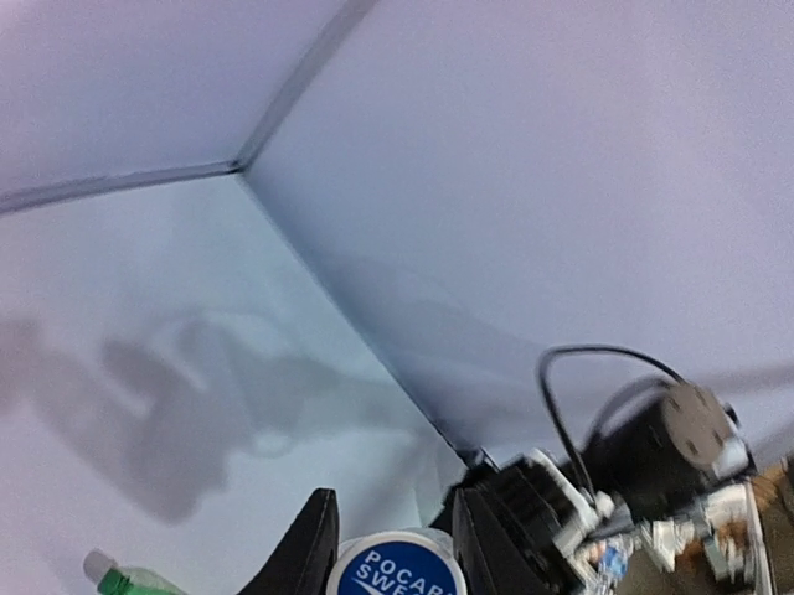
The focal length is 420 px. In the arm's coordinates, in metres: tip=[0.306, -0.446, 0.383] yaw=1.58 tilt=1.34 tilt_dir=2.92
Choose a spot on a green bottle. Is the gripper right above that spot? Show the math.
Green bottle: pixel (112, 579)
Where the gripper would land: (115, 559)
Gap right in the picture ≈ -0.004 m
Gap up in the picture ≈ -0.022 m
Picture right, in the arm's axes = (cos(yaw), sin(yaw)) = (cos(1.58), sin(1.58)) = (-0.009, 1.000)
Picture up, in the arm's axes = (-sin(yaw), cos(yaw)) = (-1.000, -0.009)
Move = gap right × picture right + gap up × picture up = -0.004 × (-0.009, 1.000) + (-0.022) × (-1.000, -0.009) = (0.022, -0.004) m
Goal = tip + move = (0.306, -0.446) + (0.022, -0.004) = (0.328, -0.450) m
Length of the move = √(0.022² + (-0.004)²) = 0.022 m
Lined up (within 0.02 m)? 0.022 ≥ 0.02, so no
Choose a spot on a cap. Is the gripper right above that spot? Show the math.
Cap: pixel (390, 563)
Where the gripper would land: (115, 559)
Gap right in the picture ≈ -0.007 m (measured in the arm's xy plane; from this camera angle, the point appears right of the landing spot)
Gap up in the picture ≈ -0.015 m
Picture right, in the arm's axes = (cos(yaw), sin(yaw)) = (cos(1.58), sin(1.58)) = (-0.009, 1.000)
Picture up, in the arm's axes = (-sin(yaw), cos(yaw)) = (-1.000, -0.009)
Move = gap right × picture right + gap up × picture up = -0.007 × (-0.009, 1.000) + (-0.015) × (-1.000, -0.009) = (0.015, -0.007) m
Goal = tip + move = (0.306, -0.446) + (0.015, -0.007) = (0.321, -0.453) m
Length of the move = √(0.015² + (-0.007)²) = 0.017 m
Lined up (within 0.02 m)? 0.017 < 0.02, so yes
